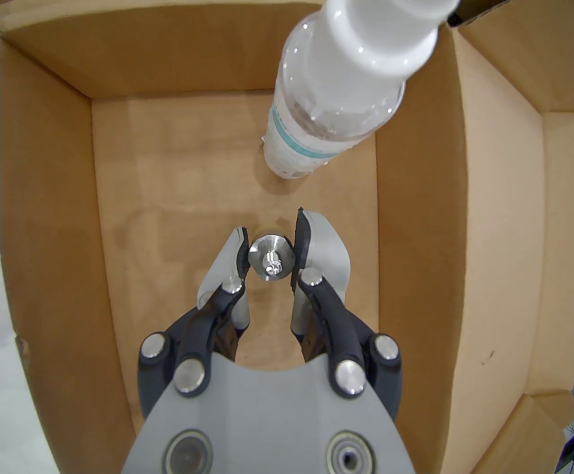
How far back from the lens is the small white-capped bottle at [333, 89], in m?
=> It's about 0.053 meters away.
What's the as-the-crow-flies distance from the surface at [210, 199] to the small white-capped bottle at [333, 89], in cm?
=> I'd say 11.9 centimeters.
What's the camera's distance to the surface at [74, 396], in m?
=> Its depth is about 0.109 meters.
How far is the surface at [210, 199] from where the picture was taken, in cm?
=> Close to 15.3 centimeters.
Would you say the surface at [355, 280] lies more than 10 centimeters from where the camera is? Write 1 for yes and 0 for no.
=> 1
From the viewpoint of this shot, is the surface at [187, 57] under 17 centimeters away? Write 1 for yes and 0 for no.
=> 1
